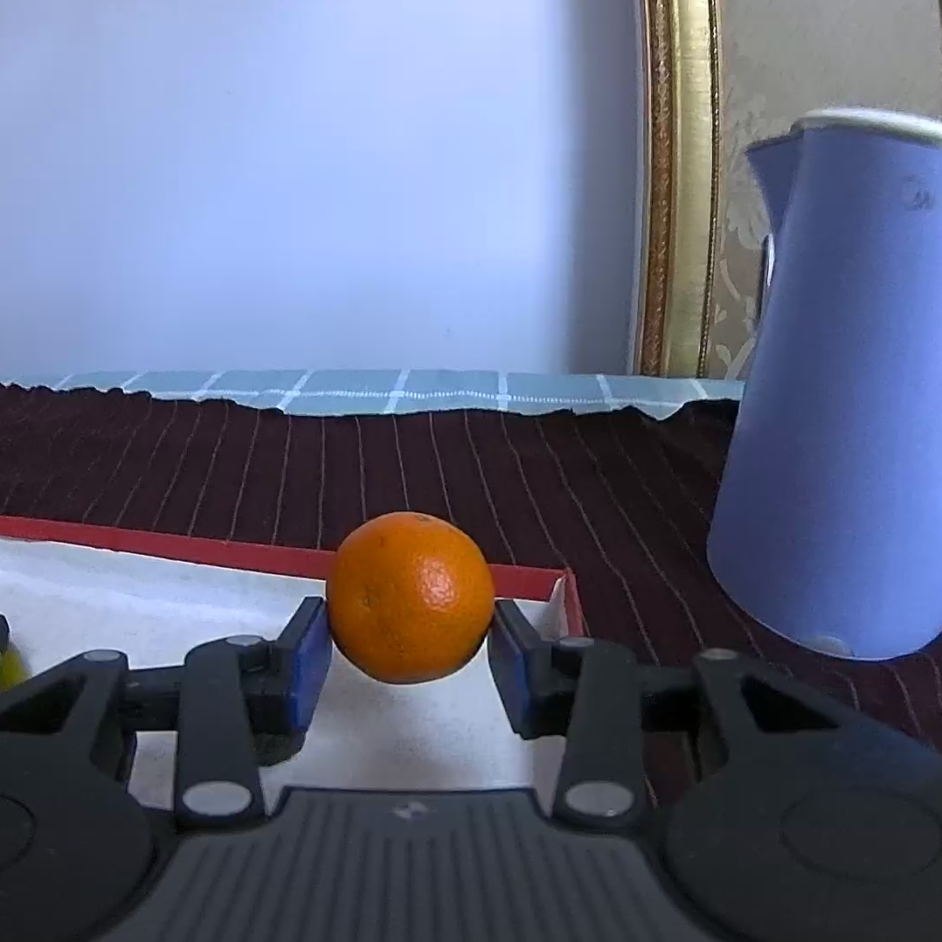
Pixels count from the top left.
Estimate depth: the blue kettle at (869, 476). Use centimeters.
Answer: Looks like 21.4 cm.
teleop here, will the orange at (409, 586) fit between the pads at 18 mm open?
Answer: no
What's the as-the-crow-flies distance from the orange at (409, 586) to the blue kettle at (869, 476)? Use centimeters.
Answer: My estimate is 20.5 cm.
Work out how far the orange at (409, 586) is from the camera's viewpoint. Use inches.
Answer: The orange at (409, 586) sits about 5.0 in away.
